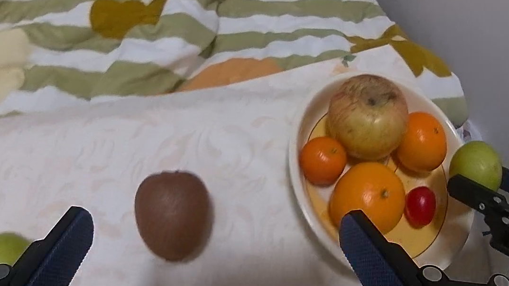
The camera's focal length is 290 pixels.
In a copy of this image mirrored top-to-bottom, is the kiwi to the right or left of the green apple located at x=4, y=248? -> Right.
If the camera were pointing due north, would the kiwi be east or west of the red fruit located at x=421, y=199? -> West.
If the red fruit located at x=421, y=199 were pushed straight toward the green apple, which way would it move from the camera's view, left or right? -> Left.
